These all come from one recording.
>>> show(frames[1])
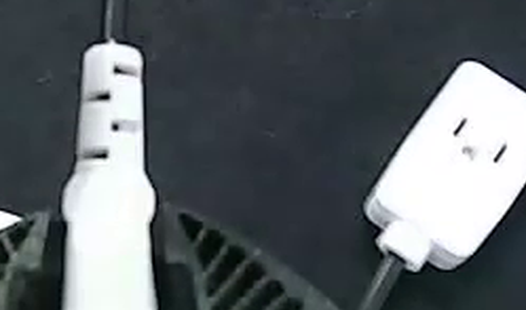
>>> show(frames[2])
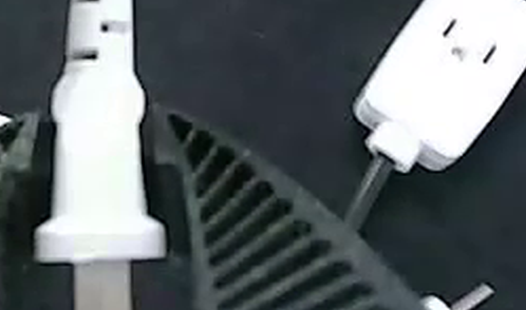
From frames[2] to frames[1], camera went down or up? Up.
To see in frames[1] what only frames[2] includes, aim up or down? Down.
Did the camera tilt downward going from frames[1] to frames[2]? Yes.
